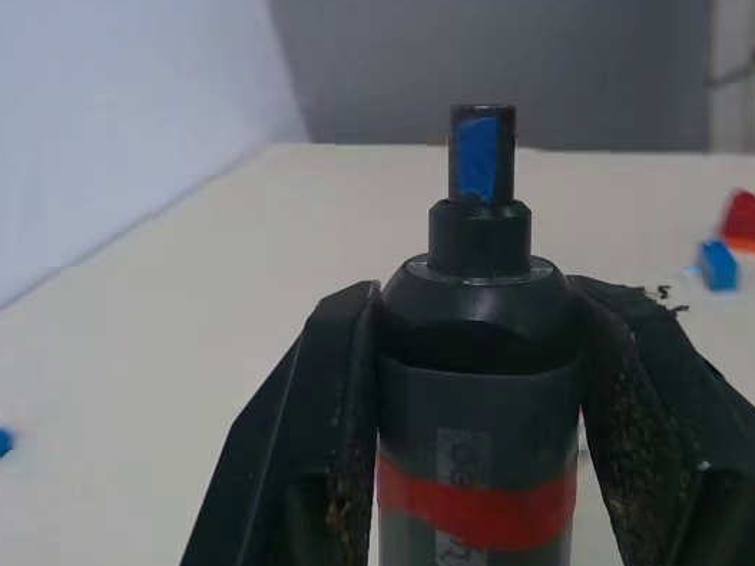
Let me know the length of the small blue toy brick at x=718, y=264.
Answer: The longest visible dimension of the small blue toy brick at x=718, y=264 is 3.3 centimeters.
